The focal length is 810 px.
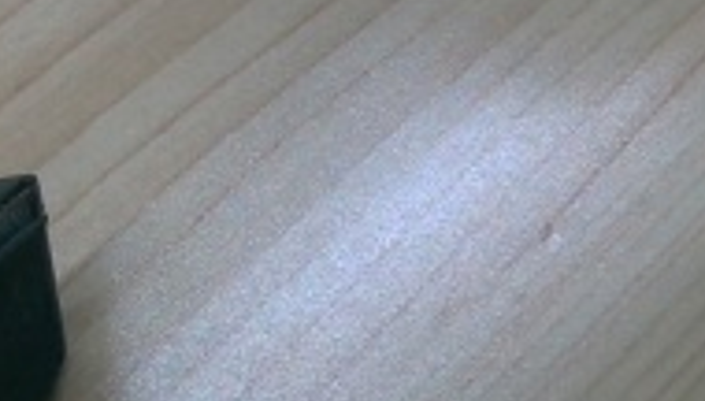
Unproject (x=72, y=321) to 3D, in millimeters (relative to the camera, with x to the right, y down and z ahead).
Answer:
(-35, 15, 101)

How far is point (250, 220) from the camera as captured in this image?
0.11 m

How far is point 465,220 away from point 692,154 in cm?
3.3

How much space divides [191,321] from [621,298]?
0.177 feet

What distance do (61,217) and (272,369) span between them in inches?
1.37

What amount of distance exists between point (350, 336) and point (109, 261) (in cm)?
3.2

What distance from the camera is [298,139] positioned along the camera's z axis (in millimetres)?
110

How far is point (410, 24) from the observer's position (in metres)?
0.12

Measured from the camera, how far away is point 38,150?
0.11m

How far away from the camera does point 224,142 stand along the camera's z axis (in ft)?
0.36

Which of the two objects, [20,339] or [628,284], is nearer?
[20,339]

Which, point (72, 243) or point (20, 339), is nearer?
point (20, 339)

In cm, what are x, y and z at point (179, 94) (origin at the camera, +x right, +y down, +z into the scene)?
(-2.4, -1.5, 11.4)

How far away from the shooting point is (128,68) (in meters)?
0.12

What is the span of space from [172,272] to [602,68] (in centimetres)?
6.6

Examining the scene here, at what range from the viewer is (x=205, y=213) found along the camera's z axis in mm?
106

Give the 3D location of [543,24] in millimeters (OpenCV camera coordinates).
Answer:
(28, -26, 117)

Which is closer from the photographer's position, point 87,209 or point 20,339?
point 20,339

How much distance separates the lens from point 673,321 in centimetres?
9.9

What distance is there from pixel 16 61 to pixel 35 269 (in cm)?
4.6

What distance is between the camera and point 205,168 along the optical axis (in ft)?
0.36
